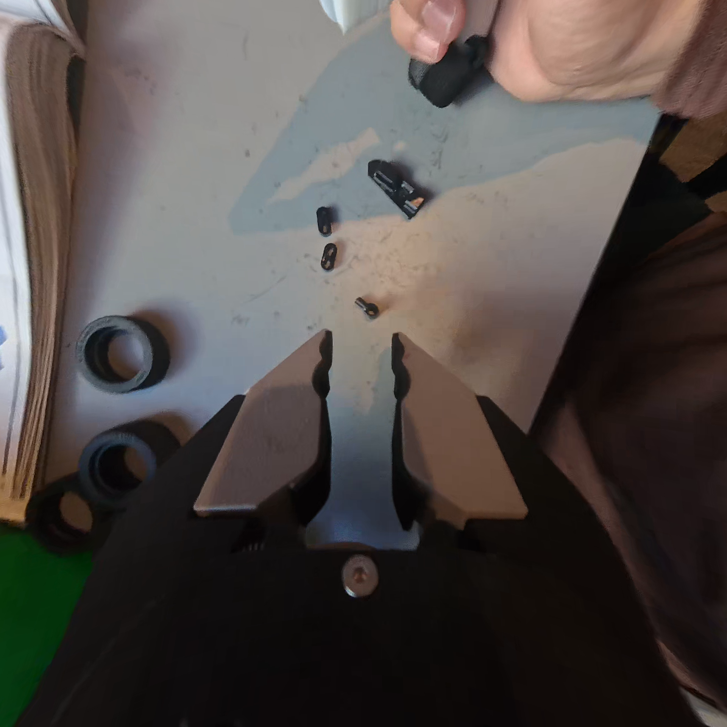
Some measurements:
Q: What's the z-distance of the surface at (351, 405) from the camera (centimeters)?
A: 18.3cm
Q: Which is further into the scene, the surface at (145, 239) or the surface at (233, 523)?
A: The surface at (145, 239)
Q: Along the optical axis, what's the offset from the surface at (552, 512) to the surface at (492, 183) (centimeters)?
A: 11.3cm
Q: Range to the surface at (270, 186) (centimeters)?
A: 17.4cm
Q: How far back from the lens is the surface at (29, 222) (centimeters)?
A: 15.3cm
